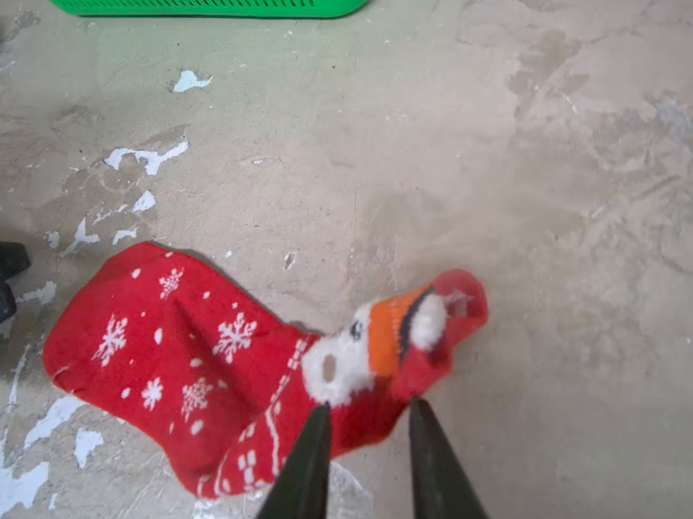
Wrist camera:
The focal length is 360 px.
Operator: Test item: indicate whether the red snowflake sock is located left or right of the gripper. Use a full sentence.
Robot: To grasp the red snowflake sock, the jaws have to slide left.
Operator: How far forward must the end effector still travel before its fingertips draw even with the red snowflake sock? Roughly is fine. Use a full sentence.
Robot: The red snowflake sock lies ahead of the gripper tips, along the gripper axis, by 8 cm.
